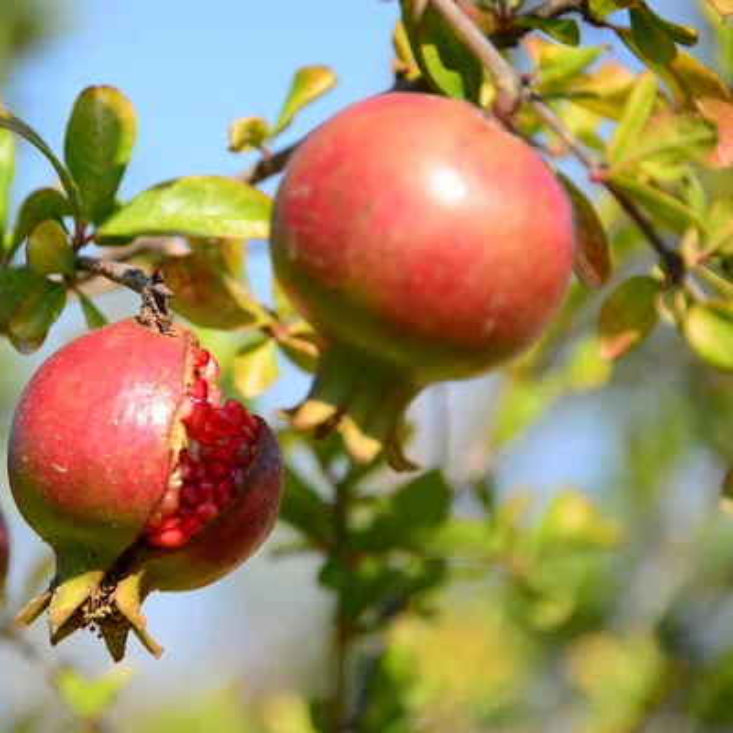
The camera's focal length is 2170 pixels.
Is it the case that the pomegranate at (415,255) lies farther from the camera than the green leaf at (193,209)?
no
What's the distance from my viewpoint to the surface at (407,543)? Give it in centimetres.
I'd say 74.7cm.
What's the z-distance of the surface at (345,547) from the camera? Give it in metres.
Close to 0.746m.
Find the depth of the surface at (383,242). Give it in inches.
I'd say 19.5in.
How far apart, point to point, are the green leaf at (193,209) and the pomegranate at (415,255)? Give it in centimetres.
My estimate is 11.6cm.
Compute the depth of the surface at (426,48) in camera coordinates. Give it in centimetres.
Looks like 56.5cm.
